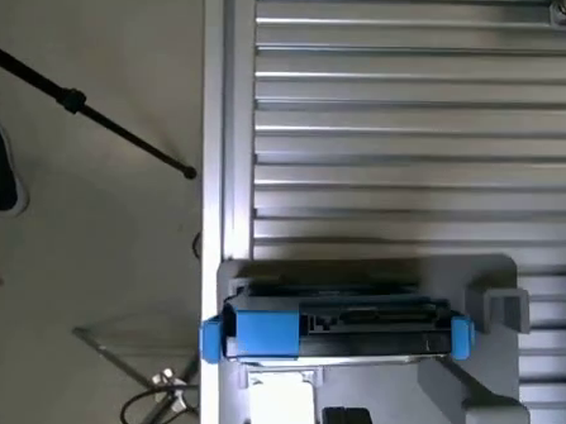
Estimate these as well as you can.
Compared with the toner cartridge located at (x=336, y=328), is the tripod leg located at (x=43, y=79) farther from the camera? yes
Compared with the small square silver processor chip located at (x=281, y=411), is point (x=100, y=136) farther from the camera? yes
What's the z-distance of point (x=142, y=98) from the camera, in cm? 124.2
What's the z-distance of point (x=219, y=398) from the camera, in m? 0.354
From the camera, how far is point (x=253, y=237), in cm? 36.6
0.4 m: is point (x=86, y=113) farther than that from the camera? yes
